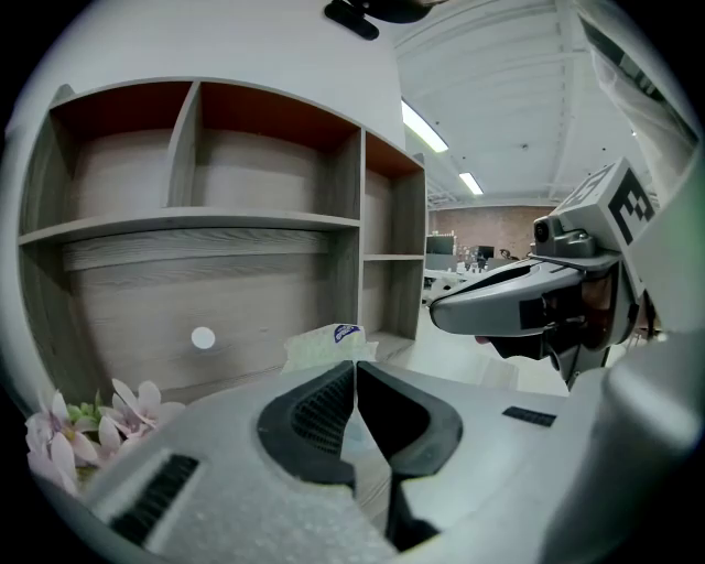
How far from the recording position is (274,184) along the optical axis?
1.013 ft

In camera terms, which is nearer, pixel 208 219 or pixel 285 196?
pixel 208 219

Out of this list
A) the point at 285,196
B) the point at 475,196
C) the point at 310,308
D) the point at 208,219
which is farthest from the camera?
the point at 475,196

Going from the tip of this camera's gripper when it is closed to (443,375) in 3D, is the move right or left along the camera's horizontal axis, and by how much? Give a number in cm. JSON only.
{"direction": "right", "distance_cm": 20.8}

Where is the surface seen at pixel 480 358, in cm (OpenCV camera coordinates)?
(36.6, 22.4, 39.2)

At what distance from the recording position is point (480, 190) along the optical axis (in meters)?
2.83

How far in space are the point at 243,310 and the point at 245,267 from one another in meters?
0.09

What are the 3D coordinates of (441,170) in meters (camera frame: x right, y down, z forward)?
(1.787, -2.315, 2.851)

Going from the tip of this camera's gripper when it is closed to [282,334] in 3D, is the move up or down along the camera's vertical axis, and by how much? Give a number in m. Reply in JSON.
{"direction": "down", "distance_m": 0.073}

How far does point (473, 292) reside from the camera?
104 millimetres

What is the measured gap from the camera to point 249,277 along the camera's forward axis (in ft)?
1.01

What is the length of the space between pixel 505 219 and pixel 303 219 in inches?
214.00

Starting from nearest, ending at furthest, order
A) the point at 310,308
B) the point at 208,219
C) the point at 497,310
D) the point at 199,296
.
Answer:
1. the point at 497,310
2. the point at 208,219
3. the point at 199,296
4. the point at 310,308

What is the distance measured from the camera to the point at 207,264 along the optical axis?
25.4 cm

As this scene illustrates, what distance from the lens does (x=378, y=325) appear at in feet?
1.91

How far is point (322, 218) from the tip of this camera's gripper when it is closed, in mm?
219

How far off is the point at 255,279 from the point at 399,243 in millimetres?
433

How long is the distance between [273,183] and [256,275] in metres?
0.20

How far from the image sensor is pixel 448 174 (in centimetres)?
295.3

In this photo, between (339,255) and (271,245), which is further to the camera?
(339,255)

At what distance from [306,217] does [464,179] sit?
3639 mm

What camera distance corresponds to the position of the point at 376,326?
22.64 inches

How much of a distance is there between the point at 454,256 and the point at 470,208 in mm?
3228

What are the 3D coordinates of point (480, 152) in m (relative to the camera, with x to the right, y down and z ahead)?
(2.175, -2.236, 2.031)

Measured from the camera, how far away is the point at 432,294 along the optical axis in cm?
298.6

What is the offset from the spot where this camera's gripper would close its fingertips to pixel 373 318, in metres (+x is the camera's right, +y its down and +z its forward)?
(0.058, 0.075, 0.453)

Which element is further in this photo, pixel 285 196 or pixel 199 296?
pixel 285 196
